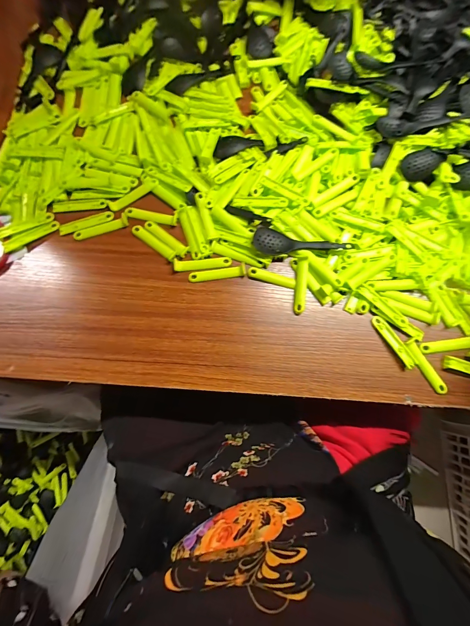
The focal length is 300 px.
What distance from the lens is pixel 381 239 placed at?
1.351 feet

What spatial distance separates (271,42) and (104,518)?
0.850 metres

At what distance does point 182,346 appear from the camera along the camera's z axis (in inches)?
14.97

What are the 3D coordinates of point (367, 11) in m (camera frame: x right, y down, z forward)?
(0.217, -0.493, 0.485)

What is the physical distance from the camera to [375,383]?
376 millimetres

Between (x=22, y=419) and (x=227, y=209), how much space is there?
1.667 ft

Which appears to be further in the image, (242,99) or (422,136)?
(242,99)

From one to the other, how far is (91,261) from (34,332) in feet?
0.386

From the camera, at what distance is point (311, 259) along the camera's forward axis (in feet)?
1.308

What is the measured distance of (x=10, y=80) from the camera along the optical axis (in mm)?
452

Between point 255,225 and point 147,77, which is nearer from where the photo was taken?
point 255,225

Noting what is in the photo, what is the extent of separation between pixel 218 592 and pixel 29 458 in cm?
92.7

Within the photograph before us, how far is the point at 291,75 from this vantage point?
0.480 metres

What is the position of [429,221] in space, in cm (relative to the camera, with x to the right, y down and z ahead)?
(28.0, -13.2, 42.6)

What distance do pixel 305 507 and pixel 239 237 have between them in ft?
1.077

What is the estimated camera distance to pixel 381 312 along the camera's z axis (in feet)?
1.279

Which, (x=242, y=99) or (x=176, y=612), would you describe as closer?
(x=176, y=612)

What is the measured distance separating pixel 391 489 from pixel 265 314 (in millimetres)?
288

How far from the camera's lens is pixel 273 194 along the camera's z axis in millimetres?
427

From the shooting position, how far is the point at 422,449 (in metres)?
1.009

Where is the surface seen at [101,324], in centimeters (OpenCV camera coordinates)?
(-17.5, 1.5, 38.7)

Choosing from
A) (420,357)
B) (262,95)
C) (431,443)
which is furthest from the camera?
(431,443)

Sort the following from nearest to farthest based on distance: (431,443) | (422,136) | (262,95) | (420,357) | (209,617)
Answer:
1. (209,617)
2. (420,357)
3. (422,136)
4. (262,95)
5. (431,443)
